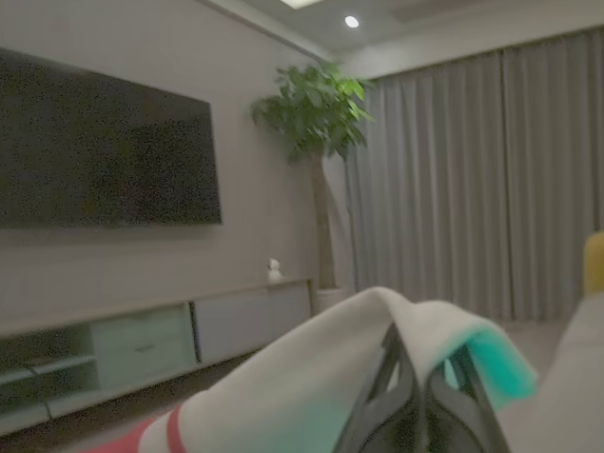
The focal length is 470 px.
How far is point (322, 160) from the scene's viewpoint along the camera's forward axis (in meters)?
3.672

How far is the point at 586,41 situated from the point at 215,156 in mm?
2629

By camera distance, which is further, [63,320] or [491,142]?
[491,142]

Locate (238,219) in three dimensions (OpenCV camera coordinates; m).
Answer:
(-0.396, -0.036, 3.279)

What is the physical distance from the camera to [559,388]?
0.904m

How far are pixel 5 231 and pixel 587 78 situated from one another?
11.411ft

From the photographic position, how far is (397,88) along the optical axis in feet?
13.217

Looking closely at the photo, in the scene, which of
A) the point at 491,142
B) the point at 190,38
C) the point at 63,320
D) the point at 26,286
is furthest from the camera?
the point at 491,142

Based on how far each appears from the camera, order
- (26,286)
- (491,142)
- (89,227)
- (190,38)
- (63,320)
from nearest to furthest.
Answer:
(63,320)
(26,286)
(89,227)
(190,38)
(491,142)

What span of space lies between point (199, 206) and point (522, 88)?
7.962ft

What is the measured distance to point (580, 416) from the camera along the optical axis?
749 mm

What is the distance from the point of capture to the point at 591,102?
3.080 m

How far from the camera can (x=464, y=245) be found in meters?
3.651

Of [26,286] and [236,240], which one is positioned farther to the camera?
[236,240]

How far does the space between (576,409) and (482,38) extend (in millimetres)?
3387

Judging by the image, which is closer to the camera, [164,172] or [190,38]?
[164,172]

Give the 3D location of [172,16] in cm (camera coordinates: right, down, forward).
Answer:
(-69.6, -116.8, 305.3)

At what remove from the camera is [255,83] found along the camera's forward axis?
353.1 centimetres

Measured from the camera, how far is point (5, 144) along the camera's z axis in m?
2.228

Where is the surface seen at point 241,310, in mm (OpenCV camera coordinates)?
(-326, 466, 2687)

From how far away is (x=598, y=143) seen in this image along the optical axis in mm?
3043

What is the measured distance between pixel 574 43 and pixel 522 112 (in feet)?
1.882

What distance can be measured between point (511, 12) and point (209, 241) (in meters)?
2.677
